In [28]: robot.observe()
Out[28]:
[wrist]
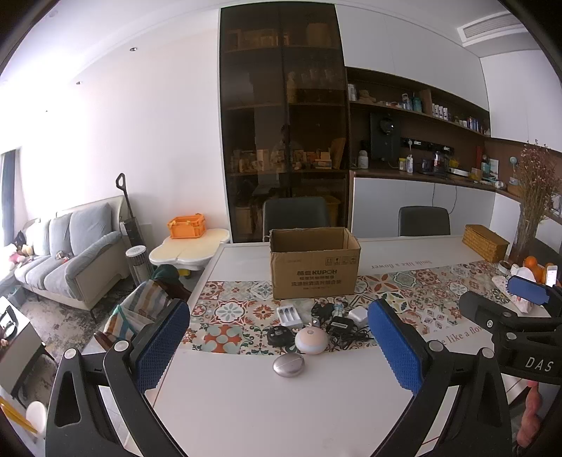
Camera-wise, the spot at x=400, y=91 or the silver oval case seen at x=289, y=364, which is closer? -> The silver oval case seen at x=289, y=364
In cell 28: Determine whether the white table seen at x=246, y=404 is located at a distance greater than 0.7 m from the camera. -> No
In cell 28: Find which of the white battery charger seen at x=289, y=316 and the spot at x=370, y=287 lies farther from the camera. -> The spot at x=370, y=287
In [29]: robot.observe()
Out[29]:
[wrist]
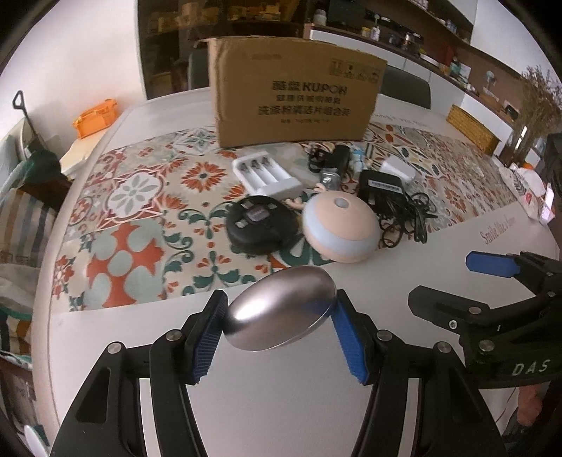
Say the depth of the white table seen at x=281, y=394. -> 0.115 m
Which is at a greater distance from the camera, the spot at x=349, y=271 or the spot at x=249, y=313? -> The spot at x=349, y=271
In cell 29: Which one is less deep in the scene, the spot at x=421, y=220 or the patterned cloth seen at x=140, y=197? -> The spot at x=421, y=220
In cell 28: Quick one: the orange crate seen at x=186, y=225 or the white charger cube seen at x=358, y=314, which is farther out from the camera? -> The orange crate
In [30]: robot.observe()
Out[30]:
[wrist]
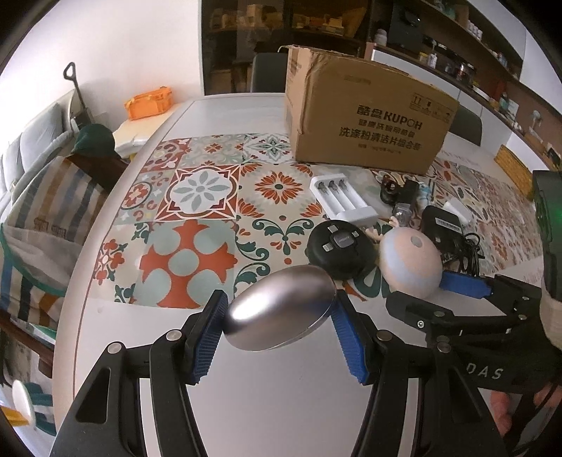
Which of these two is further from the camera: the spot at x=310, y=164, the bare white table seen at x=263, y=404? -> The spot at x=310, y=164
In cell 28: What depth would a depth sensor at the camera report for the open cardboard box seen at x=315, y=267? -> 0.529 m
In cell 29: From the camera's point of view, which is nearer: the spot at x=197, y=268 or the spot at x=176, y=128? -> The spot at x=197, y=268
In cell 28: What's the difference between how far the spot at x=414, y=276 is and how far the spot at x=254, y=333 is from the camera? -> 0.157 m
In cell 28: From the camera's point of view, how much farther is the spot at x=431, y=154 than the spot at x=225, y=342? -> 1.052 m
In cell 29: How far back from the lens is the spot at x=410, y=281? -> 0.171 m
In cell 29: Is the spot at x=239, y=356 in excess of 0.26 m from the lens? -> No
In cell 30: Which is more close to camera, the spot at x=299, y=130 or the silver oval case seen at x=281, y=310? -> The silver oval case seen at x=281, y=310
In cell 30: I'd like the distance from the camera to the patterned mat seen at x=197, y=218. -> 0.207 m
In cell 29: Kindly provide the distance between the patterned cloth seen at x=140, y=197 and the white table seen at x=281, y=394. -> 0.238 m
